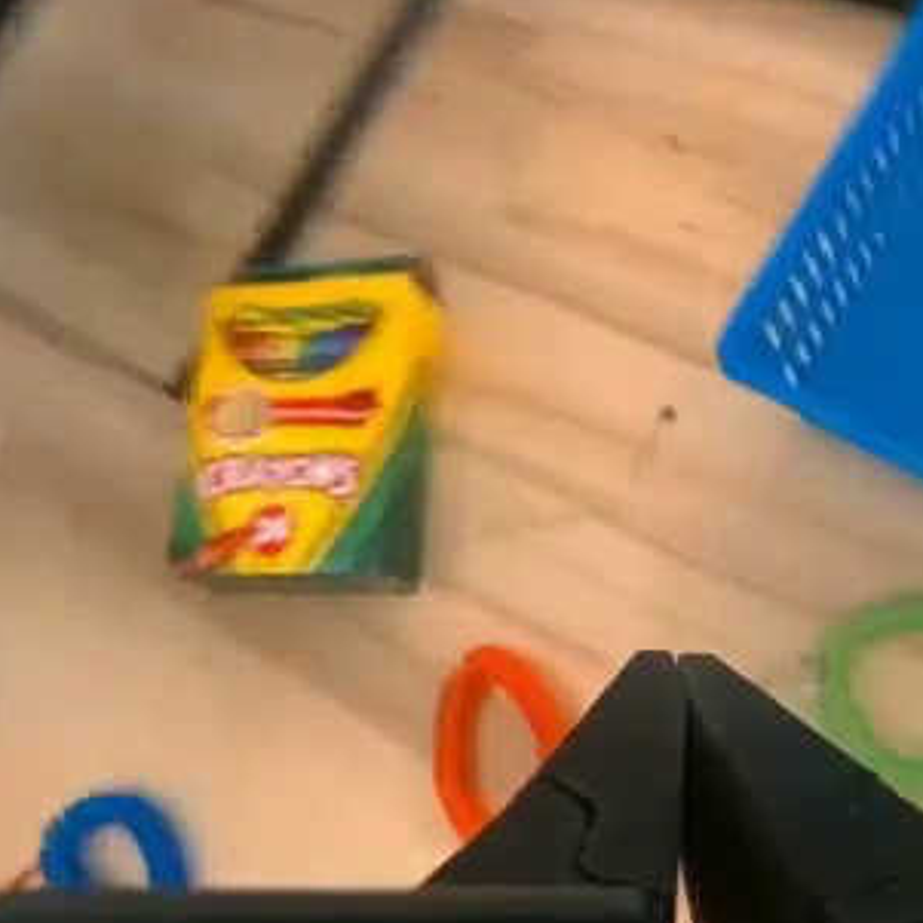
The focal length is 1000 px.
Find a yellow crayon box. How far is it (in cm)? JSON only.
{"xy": [302, 504], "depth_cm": 29.7}
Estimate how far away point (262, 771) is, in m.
0.310
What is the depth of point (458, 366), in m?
0.326
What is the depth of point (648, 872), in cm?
6.1
